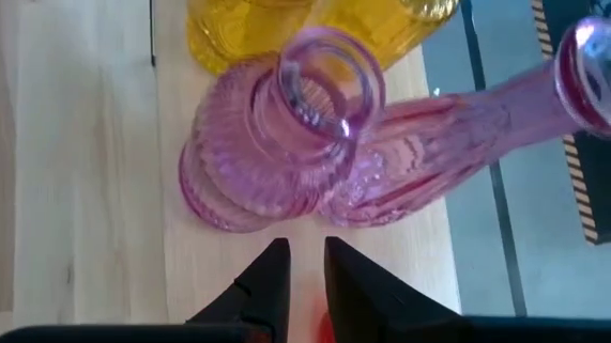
Input: What's the left-right separation from the fingertips to the yellow vase near (239, 28) (cm)?
Output: Left 3 cm.
Input: Is the pink vase near (443, 135) sitting left or right of the fingertips?
Output: Right.
Input: Determine if the end effector, advanced 6.7 cm along its pointing direction, would still be short of the pink vase near (443, 135). (yes/no)
Output: No.
Input: how far is the yellow vase near (239, 28) in front of gripper along the direction its pointing
I need it in cm.
Output: 9 cm.
